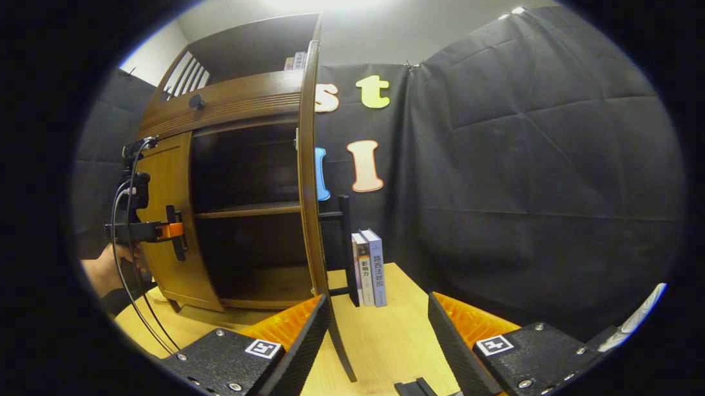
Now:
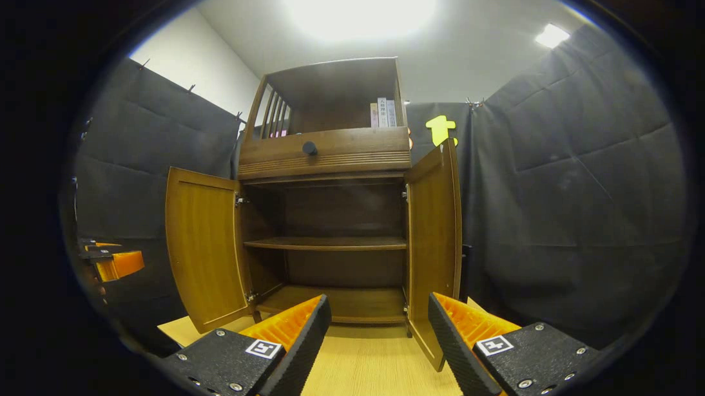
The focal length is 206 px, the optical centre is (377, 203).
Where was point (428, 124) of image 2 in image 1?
[358, 83]
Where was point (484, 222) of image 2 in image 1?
[416, 186]
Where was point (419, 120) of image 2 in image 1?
[349, 80]
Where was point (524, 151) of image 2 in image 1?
[462, 108]
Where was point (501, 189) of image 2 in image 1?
[434, 149]
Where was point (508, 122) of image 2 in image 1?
[446, 80]
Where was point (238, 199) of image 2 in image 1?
moved
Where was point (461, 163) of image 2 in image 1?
[392, 123]
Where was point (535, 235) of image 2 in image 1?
[474, 199]
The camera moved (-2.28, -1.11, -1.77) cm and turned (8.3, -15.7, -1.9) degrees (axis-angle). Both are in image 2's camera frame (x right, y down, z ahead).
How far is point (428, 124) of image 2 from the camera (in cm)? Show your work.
Match in image 1: (358, 83)
Lens distortion: too large to triangulate
Depth by eye ≈ 23.4 cm
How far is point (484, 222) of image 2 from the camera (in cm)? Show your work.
Match in image 1: (416, 186)
Lens distortion: too large to triangulate
Depth by eye ≈ 18.8 cm
